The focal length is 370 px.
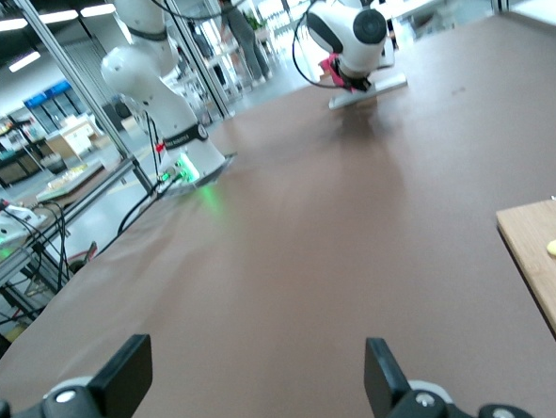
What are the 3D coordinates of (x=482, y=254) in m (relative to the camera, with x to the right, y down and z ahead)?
(0.239, 0.053, 0.418)

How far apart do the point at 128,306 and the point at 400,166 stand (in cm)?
55.2

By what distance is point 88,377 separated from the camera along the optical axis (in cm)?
52.2

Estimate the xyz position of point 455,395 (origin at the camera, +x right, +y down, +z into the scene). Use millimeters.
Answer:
(152, 159, 303)

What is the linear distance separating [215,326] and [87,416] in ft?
1.397

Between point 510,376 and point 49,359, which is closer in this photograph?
point 510,376

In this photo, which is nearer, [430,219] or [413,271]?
[413,271]

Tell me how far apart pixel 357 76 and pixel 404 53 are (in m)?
0.579

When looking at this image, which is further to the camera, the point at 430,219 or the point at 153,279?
the point at 153,279

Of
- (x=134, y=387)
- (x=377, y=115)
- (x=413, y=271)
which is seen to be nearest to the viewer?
(x=134, y=387)

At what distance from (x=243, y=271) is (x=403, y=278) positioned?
261mm

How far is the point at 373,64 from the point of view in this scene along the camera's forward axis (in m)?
0.812

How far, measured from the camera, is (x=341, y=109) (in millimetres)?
1085

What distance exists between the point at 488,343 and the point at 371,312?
124 mm

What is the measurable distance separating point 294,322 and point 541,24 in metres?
1.113

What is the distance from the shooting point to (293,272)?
0.538 meters

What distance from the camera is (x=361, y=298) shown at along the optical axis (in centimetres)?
44.0

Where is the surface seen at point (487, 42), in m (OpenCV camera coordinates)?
(0.615, -0.487, 1.050)

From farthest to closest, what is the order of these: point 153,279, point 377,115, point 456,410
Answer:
point 377,115 > point 153,279 > point 456,410

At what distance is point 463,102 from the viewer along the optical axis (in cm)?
78.3

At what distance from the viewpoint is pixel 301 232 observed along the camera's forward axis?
0.621m

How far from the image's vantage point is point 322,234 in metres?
0.587

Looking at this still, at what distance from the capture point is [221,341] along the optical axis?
0.479 meters
